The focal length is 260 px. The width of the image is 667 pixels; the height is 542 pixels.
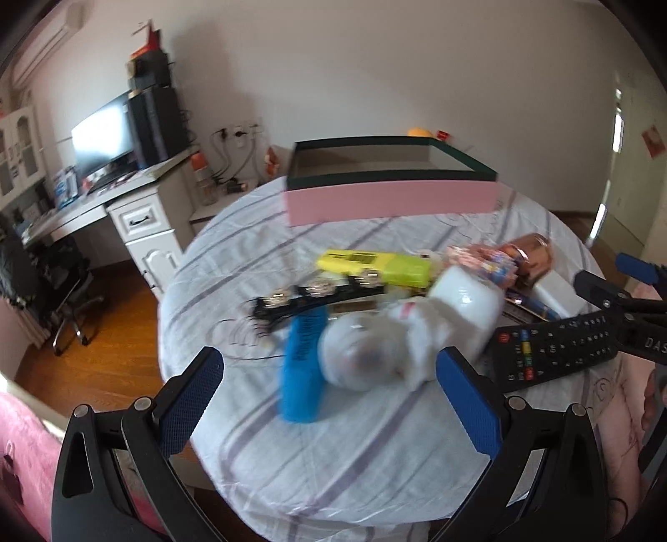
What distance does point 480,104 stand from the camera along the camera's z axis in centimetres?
111.7

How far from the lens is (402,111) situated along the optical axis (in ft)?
3.828

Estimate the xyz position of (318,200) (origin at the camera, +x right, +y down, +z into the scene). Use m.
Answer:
(-0.010, -0.084, 0.284)

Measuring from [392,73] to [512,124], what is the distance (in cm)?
92.6

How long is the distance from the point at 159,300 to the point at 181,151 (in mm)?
775

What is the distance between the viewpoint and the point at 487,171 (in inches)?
11.19

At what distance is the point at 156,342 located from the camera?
103.5 centimetres

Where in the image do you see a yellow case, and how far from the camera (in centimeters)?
(374,264), 19.3 centimeters

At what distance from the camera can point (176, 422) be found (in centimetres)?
6.5

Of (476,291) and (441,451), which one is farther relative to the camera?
(476,291)

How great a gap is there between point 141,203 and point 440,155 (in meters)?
1.030

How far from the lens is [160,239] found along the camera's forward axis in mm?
918

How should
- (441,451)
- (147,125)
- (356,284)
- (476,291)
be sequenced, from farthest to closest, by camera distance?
(147,125), (356,284), (476,291), (441,451)

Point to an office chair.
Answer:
(54,271)

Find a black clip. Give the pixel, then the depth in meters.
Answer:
[313, 294], 0.165 meters

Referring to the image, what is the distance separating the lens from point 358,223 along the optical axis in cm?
29.2

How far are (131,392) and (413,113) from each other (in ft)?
6.588

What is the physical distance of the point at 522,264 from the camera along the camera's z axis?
0.552 feet

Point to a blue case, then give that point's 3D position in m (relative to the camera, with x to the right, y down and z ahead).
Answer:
(302, 367), at (-0.014, 0.052, 0.137)

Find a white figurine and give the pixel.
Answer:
(400,334)

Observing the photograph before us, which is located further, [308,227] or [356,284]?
[308,227]

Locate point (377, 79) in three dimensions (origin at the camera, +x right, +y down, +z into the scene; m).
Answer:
(0.263, -1.026, 1.046)
